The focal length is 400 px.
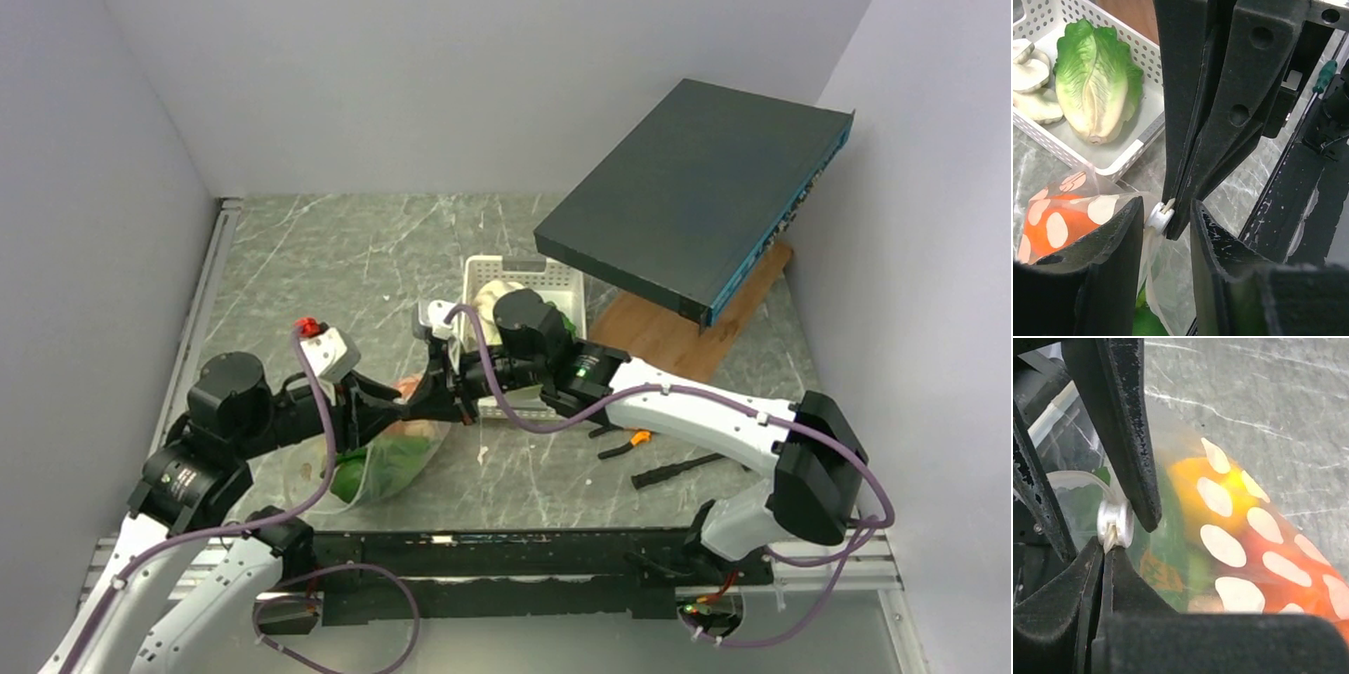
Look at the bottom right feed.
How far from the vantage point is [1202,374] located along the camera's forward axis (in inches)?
19.30

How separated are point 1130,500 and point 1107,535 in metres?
0.01

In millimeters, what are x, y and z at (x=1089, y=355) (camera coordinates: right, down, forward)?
(-26, -44, 113)

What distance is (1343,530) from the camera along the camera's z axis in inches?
15.62

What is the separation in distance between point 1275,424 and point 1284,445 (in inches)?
1.12

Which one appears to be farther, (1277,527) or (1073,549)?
(1277,527)

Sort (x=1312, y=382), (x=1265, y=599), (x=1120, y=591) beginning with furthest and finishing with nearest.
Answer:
(x=1312, y=382)
(x=1265, y=599)
(x=1120, y=591)

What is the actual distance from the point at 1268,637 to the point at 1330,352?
520 mm

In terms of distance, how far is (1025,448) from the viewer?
10.0cm

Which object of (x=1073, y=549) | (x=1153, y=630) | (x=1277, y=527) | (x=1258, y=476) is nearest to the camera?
(x=1153, y=630)

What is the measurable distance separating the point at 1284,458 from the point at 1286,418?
5.2cm

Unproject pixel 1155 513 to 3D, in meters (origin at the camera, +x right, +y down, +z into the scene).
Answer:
(-0.008, 0.002, 0.125)

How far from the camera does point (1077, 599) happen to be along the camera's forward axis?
0.09 meters

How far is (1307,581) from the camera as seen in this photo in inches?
8.82

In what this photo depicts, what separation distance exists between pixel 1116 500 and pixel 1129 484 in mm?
13

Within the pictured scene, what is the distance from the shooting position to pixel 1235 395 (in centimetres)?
47.3

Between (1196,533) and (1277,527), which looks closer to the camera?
(1196,533)

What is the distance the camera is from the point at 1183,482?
0.727 feet

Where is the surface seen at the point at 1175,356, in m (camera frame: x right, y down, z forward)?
(-0.008, -0.189, 0.507)

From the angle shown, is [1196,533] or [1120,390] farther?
[1196,533]

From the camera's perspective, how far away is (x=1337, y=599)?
0.24 m

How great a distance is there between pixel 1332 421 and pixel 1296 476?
0.259 feet

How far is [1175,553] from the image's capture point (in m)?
0.19
